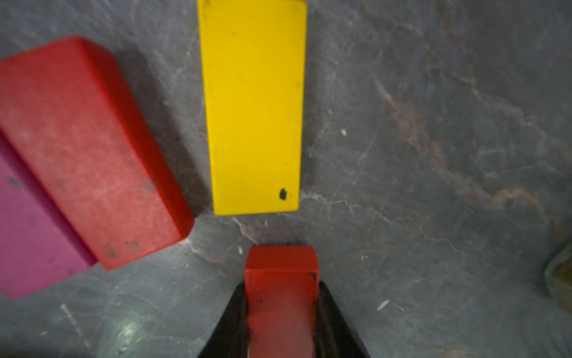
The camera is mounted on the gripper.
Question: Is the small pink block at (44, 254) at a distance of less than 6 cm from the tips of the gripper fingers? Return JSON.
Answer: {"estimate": false}

